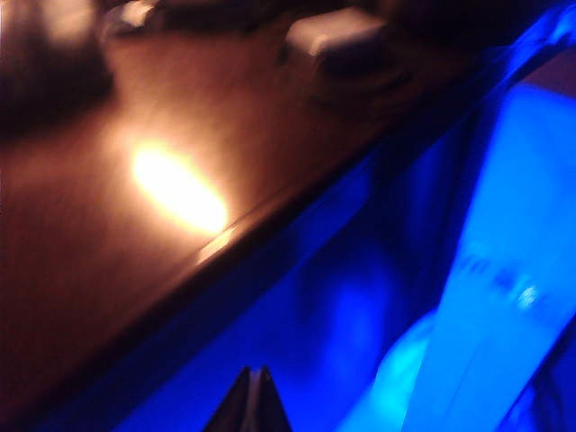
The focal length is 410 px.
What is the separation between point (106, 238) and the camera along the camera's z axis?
0.862 feet

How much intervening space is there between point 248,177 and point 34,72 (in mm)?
277

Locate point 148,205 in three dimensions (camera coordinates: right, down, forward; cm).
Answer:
(-10.1, -0.6, 28.5)

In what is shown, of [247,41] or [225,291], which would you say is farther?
[247,41]

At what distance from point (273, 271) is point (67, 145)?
0.220 metres

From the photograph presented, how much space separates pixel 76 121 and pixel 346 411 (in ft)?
2.566

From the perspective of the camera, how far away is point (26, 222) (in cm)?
28.2

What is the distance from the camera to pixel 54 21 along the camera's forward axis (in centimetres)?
40.1

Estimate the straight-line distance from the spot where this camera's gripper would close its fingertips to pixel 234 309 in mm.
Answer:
175

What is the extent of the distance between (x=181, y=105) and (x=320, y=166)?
0.173 metres

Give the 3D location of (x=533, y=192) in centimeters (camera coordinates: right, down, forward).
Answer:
(20.0, -1.9, 34.4)

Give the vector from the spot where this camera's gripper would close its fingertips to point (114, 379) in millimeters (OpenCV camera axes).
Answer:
(-82, 47, 115)

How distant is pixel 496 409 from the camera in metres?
0.506

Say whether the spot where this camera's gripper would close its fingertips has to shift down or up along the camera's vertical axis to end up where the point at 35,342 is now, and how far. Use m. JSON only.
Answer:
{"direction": "down", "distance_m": 0.028}

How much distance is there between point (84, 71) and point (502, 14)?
1.679ft

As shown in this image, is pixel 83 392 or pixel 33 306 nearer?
pixel 83 392

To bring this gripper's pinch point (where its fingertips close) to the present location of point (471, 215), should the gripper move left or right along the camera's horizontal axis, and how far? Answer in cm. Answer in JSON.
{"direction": "right", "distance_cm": 18.3}

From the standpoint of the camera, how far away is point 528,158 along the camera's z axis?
334 mm

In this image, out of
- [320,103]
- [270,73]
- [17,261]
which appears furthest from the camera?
[270,73]

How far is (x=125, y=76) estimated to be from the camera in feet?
1.526

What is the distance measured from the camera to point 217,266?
245 mm

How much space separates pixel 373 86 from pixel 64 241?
0.297 m

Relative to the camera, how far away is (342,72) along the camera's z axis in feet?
1.407

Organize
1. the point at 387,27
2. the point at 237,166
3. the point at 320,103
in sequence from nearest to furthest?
the point at 237,166, the point at 320,103, the point at 387,27

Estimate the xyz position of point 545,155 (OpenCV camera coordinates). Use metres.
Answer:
(0.198, -0.047, 0.322)

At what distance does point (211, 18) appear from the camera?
0.588 meters

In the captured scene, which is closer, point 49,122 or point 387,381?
point 49,122
